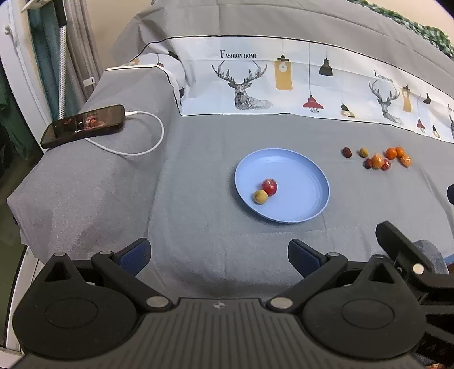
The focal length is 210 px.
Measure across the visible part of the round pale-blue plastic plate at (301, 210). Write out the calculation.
True span ≈ 19.8 cm
Edge pixels: (235, 170), (328, 201)
Apparent span = √((328 − 235)² + (201 − 170)²) = 98 px
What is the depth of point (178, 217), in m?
0.382
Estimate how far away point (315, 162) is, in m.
0.476
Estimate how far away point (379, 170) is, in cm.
45.6
